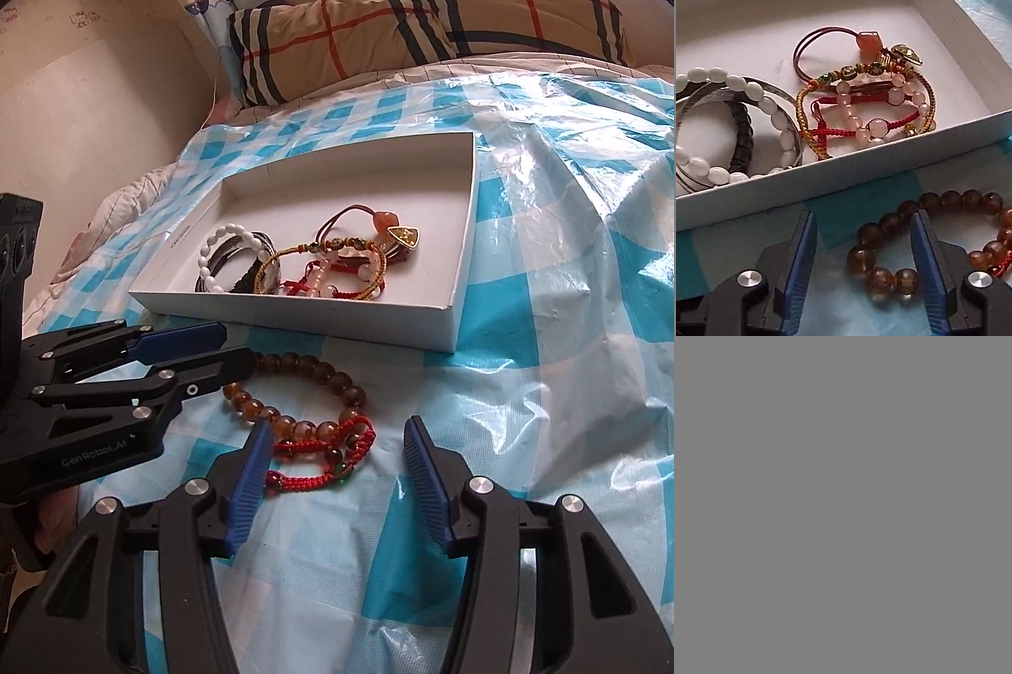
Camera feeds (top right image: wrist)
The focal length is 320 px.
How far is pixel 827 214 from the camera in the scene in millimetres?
147

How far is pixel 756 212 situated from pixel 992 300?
0.109 metres

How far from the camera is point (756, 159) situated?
6.28 inches

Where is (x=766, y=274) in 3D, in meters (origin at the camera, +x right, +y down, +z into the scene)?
(-0.023, 0.031, 0.087)

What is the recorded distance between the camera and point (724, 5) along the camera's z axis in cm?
21.6

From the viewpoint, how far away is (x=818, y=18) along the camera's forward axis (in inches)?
8.52

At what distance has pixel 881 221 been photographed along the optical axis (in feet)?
0.463

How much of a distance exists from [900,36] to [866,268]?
0.535 ft

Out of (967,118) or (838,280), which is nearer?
(838,280)

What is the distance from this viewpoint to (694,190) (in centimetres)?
13.2

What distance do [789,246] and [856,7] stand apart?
0.196m

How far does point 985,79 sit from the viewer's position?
0.182 metres

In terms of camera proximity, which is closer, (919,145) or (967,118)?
(919,145)

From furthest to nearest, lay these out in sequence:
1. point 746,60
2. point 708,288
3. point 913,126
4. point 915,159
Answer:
point 746,60, point 913,126, point 915,159, point 708,288

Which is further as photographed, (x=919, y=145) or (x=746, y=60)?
(x=746, y=60)

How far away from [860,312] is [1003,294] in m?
0.069

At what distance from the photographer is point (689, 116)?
170 millimetres

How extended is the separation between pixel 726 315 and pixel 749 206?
2.84 inches

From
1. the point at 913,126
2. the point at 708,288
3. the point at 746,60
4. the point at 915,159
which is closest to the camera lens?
the point at 708,288

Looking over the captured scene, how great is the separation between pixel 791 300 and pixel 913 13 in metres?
0.225

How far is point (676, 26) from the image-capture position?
0.683ft

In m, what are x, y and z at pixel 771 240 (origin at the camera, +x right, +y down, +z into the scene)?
(-0.033, 0.033, 0.139)

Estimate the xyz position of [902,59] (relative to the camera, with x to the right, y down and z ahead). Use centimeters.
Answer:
(3.7, -6.9, 19.2)
